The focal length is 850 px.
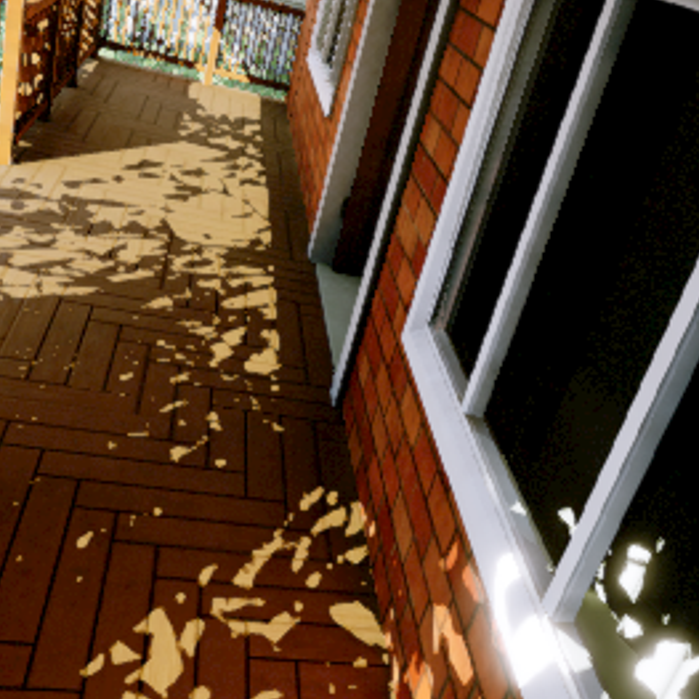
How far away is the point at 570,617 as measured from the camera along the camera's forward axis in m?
1.70

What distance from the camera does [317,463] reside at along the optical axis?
11.2ft

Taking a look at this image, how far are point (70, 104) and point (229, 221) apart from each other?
225 centimetres

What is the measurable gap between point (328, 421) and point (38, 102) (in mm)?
3697

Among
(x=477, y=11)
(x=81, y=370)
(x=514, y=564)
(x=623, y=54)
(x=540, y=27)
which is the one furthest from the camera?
(x=81, y=370)

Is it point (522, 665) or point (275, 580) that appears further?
point (275, 580)

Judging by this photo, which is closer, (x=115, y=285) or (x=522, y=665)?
(x=522, y=665)

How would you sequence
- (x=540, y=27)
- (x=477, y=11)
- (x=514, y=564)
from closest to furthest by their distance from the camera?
(x=514, y=564), (x=540, y=27), (x=477, y=11)

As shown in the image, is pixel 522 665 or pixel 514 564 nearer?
pixel 522 665

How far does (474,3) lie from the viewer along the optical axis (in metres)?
2.83

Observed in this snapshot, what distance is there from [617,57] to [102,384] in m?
2.39

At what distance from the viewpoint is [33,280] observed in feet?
13.6

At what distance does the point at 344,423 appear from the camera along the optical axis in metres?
3.71

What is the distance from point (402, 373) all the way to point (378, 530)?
0.54 metres

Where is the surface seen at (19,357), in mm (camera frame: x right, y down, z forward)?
(-1327, 27, 3564)

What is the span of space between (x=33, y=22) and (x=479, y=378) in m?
4.34

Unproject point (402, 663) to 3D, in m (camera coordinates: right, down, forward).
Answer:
(0.16, 0.90, 2.48)

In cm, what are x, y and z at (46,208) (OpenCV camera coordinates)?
(-170, -81, 493)

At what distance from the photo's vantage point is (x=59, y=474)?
3002 mm

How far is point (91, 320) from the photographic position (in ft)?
13.0

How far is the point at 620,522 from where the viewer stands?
5.74 ft

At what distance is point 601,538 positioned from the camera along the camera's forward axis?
1.60 meters

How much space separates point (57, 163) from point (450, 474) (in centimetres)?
425
